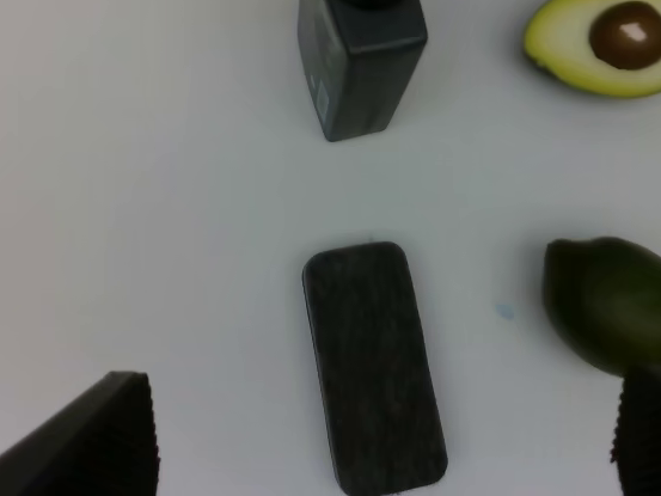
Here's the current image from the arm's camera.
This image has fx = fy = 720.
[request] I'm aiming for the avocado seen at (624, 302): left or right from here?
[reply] right
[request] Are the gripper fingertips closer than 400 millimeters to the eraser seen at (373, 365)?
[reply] Yes.
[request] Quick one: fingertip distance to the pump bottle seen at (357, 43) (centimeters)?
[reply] 17.3
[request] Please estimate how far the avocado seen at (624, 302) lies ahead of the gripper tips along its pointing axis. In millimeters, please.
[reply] 177
